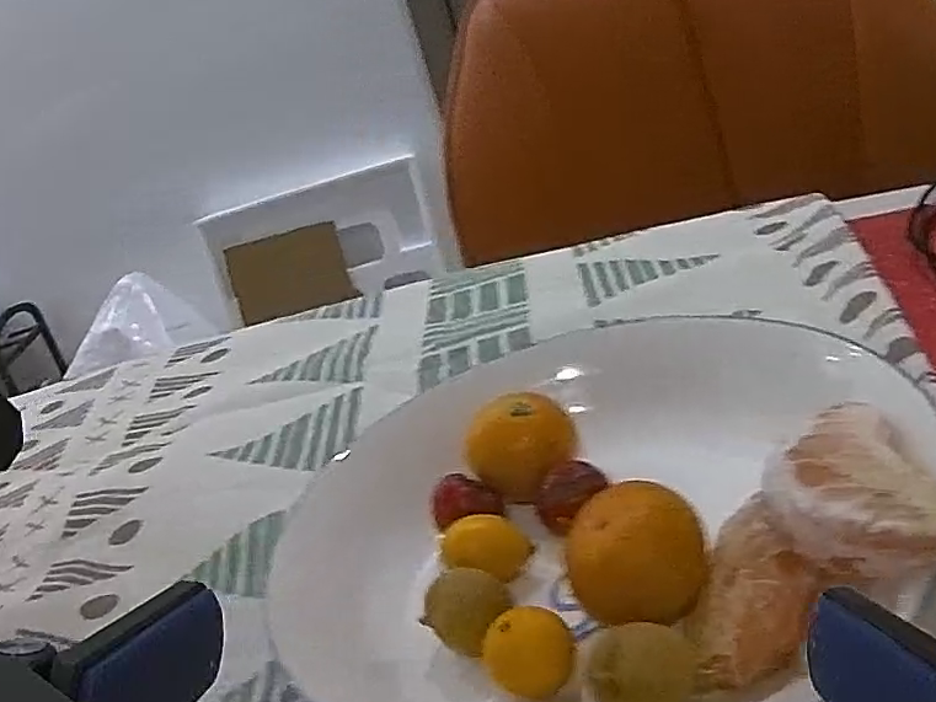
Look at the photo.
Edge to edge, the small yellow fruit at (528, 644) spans 24 millimeters.
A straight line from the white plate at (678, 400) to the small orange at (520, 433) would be 59 millimeters long.
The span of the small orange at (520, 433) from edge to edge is 36 millimeters.
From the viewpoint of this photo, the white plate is 324 millimeters away.
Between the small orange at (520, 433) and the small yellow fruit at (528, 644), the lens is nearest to the small yellow fruit.
